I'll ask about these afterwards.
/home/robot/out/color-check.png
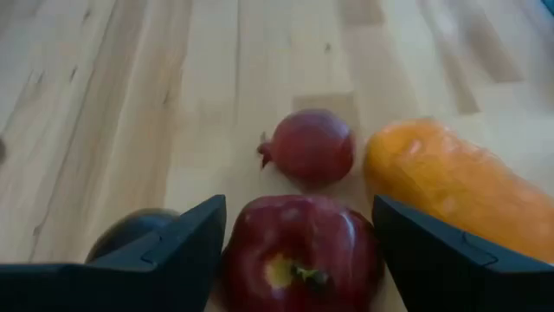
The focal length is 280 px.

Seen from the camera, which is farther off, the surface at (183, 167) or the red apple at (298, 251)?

the surface at (183, 167)

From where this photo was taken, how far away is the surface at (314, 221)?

94 millimeters or so.

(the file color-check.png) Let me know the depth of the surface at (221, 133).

Close to 202 millimeters.

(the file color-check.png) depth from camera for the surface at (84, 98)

Approximately 221 millimeters.

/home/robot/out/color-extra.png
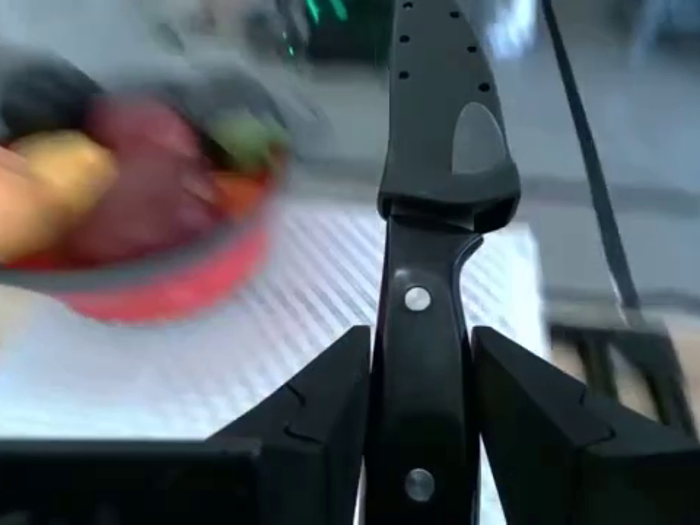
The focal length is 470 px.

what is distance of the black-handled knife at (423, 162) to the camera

113 millimeters.

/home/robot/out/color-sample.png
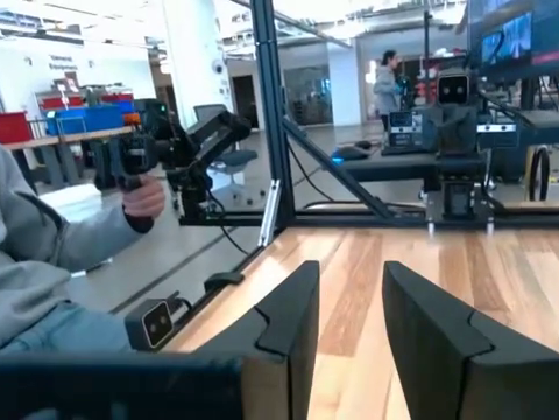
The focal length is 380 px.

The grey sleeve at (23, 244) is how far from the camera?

693 millimeters from the camera.

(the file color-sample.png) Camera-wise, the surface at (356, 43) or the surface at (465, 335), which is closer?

Pretty sure it's the surface at (465, 335).

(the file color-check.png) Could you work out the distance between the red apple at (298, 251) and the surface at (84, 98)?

Best guess: 221 millimeters.

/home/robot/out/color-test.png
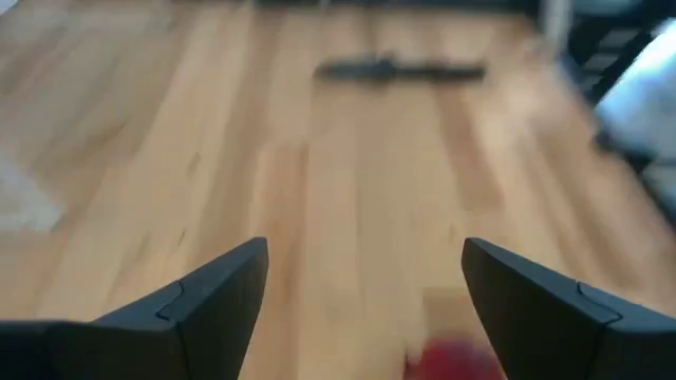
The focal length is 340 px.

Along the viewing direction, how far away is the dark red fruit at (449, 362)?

Roughly 222 millimeters from the viewpoint.

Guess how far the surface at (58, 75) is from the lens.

Maybe 369 millimeters.

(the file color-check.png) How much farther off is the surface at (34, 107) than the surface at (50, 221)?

by 42 millimeters

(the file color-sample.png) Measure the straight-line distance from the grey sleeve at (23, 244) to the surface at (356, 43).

Around 4796 millimeters.

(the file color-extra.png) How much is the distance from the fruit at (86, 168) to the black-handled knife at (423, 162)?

It's about 208 millimeters.

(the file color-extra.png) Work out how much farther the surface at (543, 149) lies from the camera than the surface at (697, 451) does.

My estimate is 2054 millimeters.

